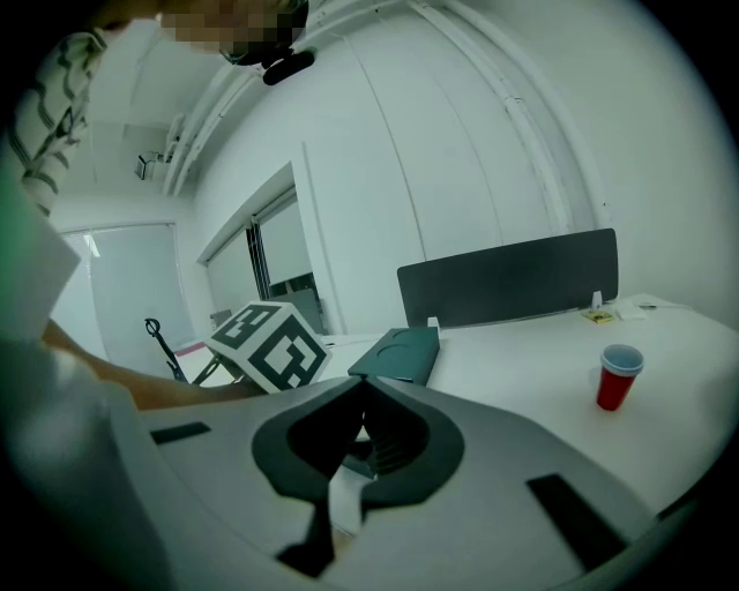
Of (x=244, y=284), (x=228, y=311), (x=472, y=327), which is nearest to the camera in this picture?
(x=472, y=327)

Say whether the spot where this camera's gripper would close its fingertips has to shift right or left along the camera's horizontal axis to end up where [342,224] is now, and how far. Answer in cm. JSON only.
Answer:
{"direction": "left", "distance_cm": 11.8}

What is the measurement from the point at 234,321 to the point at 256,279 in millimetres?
1553

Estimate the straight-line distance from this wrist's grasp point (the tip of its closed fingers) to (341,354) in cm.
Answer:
53.6

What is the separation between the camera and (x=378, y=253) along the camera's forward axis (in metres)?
0.748

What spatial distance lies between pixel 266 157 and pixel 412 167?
1.043 meters

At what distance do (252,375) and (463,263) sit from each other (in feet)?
1.901

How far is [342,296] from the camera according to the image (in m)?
0.868

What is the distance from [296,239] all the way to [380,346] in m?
1.046

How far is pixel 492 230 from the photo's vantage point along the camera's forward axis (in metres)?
0.546

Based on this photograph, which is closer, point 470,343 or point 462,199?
point 470,343

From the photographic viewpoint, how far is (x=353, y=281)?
82.5 centimetres

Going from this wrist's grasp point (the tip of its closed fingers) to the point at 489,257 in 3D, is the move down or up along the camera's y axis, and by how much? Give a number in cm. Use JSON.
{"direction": "up", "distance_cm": 16.1}

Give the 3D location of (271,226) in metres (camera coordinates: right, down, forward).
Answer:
(-0.781, -0.533, 1.257)

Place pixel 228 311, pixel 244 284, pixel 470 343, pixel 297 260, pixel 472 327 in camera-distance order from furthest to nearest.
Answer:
1. pixel 244 284
2. pixel 228 311
3. pixel 297 260
4. pixel 472 327
5. pixel 470 343

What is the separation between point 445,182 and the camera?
0.578 m

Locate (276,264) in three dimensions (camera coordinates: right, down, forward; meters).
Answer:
(-0.743, -0.225, 1.305)

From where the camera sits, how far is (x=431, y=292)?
575 mm

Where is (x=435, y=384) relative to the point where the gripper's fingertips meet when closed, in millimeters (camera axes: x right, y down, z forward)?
(151, 145, 230)

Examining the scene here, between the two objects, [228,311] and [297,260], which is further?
[228,311]

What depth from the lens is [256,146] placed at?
95.9cm

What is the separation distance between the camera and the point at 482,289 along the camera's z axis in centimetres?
50.3

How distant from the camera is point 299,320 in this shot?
0.142 meters

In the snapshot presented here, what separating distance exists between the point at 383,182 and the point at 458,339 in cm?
67.5

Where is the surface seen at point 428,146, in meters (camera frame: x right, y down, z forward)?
(0.244, -0.596, 0.564)

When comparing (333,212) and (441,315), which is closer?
(441,315)

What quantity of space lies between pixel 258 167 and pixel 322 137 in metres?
0.609
